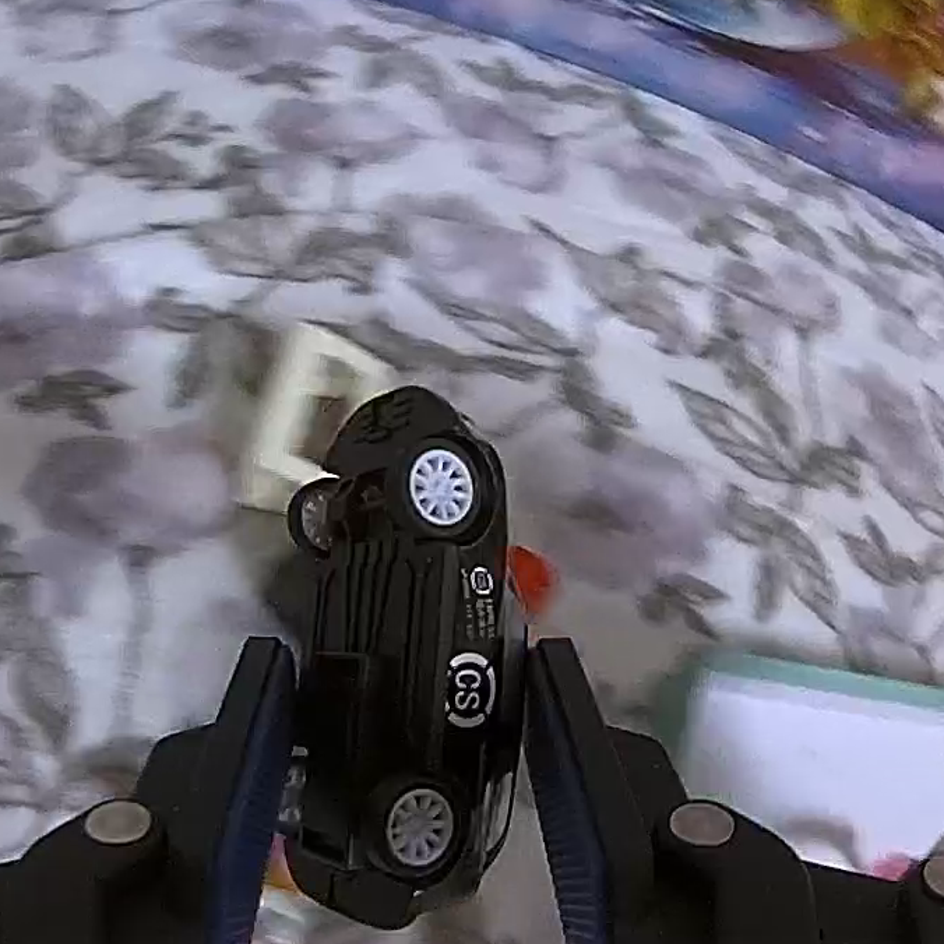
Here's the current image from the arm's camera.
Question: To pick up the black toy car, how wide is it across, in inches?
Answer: 1.1

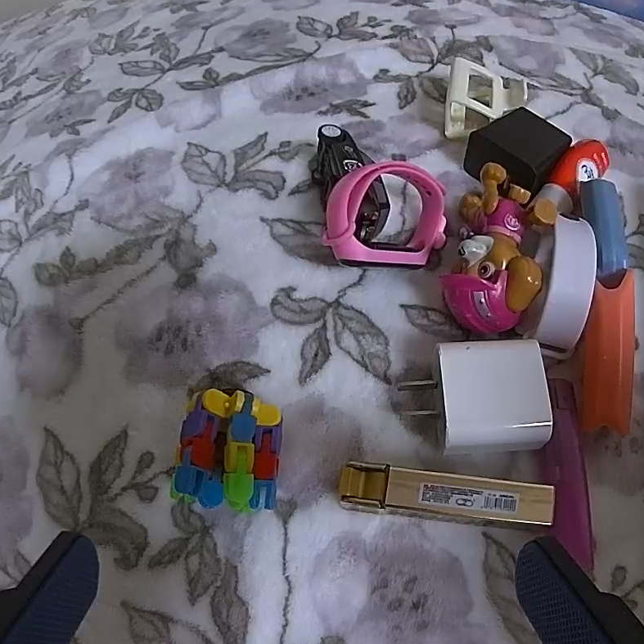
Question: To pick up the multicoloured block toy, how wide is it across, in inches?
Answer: 1.4

